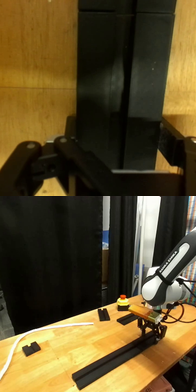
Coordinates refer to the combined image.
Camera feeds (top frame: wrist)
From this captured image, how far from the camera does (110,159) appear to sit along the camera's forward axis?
16.7cm

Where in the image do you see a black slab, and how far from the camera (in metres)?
(102, 62), 0.142 metres

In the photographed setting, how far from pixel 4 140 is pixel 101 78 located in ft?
0.322

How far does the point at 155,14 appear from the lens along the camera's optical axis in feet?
0.458

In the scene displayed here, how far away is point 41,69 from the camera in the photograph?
0.153 metres

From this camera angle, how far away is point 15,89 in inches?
6.10

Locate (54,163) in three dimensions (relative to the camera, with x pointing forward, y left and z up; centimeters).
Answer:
(11.4, 2.6, -3.8)

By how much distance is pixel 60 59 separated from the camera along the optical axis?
0.152 meters

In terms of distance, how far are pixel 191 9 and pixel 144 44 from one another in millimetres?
45

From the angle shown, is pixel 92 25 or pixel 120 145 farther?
pixel 120 145

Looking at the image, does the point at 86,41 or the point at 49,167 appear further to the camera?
the point at 86,41

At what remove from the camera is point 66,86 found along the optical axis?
0.518ft

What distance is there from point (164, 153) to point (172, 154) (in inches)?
0.42

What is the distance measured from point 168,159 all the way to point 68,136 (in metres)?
0.072

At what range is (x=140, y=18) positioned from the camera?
0.457 ft

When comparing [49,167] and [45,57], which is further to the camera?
[45,57]

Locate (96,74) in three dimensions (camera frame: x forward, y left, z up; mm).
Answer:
(143, 1, 16)

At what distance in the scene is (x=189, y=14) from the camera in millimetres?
153
